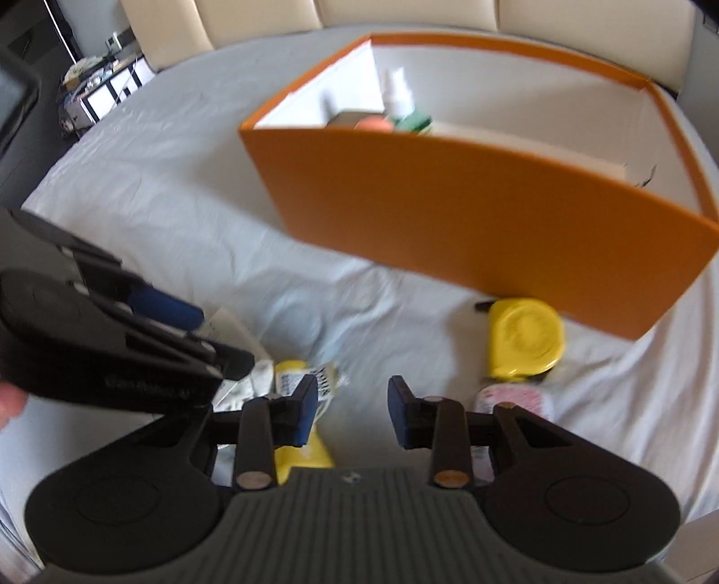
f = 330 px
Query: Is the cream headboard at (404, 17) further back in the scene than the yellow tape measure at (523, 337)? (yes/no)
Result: yes
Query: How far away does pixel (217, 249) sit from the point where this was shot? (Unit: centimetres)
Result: Pixel (217, 249) sits about 28.9 centimetres away.
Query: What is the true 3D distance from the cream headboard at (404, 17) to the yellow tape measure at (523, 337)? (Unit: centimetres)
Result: That's roughly 77.8 centimetres.
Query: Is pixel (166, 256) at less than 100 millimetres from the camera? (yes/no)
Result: no
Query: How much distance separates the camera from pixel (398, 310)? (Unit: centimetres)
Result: The camera is 22.1 centimetres from pixel (398, 310).
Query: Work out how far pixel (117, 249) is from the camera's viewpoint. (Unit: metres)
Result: Its depth is about 0.335 metres.
